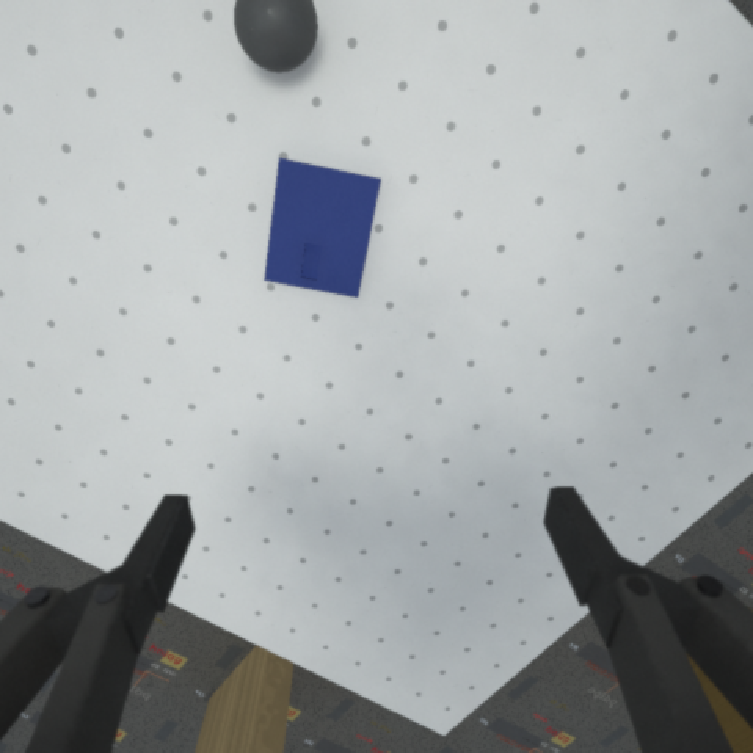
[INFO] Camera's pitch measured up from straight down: 22 degrees
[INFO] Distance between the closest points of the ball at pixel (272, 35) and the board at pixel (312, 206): 4.2 cm
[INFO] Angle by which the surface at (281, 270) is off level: 0 degrees
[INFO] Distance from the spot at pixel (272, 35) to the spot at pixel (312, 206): 8.7 cm
